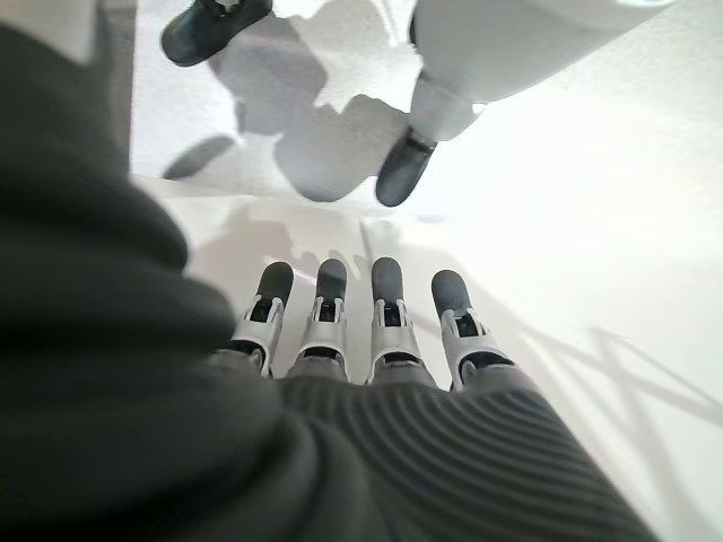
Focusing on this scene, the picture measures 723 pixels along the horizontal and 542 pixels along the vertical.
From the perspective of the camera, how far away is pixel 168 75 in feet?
1.733

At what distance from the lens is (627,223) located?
53.5cm

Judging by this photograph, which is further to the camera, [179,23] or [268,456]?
[179,23]

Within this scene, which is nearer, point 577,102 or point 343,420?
point 343,420

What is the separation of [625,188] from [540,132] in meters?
0.161

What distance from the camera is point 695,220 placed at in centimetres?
52.5

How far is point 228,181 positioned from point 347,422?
55.0 cm

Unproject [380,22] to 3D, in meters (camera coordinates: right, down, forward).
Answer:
(0.070, -0.370, 0.495)

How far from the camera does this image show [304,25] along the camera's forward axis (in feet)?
1.655

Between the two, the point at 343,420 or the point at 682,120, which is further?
the point at 682,120

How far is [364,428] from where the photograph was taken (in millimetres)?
61

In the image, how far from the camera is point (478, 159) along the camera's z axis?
54.0 centimetres

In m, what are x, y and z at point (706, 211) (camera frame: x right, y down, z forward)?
(0.595, -0.098, 0.521)

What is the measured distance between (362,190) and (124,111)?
40.6cm

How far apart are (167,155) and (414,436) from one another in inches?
23.90

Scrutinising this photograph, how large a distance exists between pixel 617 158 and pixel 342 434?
0.674 m

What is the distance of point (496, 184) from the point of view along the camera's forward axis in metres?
0.543

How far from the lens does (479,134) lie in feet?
1.756

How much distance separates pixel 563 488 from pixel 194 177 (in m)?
0.598

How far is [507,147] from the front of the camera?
535mm

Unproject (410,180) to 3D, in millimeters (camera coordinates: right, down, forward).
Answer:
(121, -145, 524)
